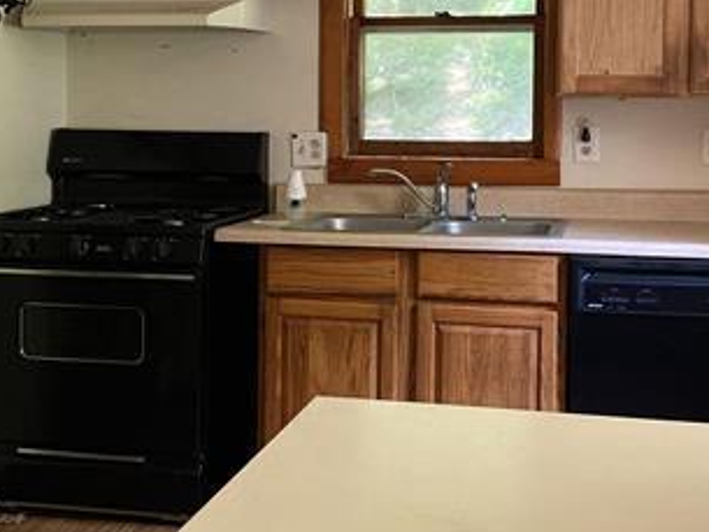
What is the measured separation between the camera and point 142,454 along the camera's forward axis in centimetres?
339

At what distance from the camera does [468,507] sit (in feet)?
3.50

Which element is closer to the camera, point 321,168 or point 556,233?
point 556,233

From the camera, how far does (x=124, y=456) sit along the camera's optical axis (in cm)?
340

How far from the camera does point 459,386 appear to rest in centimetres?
322

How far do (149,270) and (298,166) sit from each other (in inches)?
29.4

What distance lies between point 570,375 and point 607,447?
6.23 ft

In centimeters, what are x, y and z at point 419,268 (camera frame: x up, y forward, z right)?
(0, 323, 19)

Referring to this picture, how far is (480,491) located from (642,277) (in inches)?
79.2

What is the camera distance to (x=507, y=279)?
10.3 feet

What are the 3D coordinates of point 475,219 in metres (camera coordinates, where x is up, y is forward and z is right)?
(0.15, 3.58, 0.38)

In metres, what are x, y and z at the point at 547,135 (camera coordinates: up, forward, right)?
(0.42, 3.61, 0.62)

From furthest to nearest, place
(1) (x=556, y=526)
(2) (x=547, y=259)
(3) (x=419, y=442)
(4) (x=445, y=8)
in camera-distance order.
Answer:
(4) (x=445, y=8) → (2) (x=547, y=259) → (3) (x=419, y=442) → (1) (x=556, y=526)

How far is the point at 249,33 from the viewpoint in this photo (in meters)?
3.81

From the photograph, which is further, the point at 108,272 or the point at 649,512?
the point at 108,272

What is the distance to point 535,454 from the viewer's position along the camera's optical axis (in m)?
1.22

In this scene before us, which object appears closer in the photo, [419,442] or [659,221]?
[419,442]

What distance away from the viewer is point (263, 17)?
12.2ft

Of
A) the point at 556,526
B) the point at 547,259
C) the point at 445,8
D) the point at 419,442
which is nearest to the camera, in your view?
the point at 556,526

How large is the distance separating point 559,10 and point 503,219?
678 mm

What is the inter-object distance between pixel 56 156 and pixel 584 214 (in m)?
1.80

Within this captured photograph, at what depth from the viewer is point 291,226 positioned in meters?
3.42

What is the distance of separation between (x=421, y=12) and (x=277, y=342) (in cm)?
121
